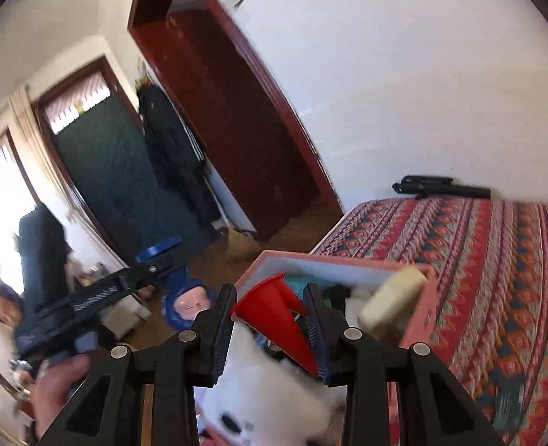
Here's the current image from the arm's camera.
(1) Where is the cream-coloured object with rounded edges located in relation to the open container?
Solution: Inside the container
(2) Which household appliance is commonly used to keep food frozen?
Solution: A freezer
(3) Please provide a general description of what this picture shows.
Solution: A tilted indoor view shows black gripper parts in the foreground, an open box holding assorted items, a patterned fabric surface, and a room with pale walls and dark panels.
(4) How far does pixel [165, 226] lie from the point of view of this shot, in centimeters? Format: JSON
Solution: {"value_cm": 223.7}
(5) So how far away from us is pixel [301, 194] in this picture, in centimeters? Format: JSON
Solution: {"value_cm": 206.2}
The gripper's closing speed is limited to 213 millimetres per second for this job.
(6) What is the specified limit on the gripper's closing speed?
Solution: 213 millimetres per second
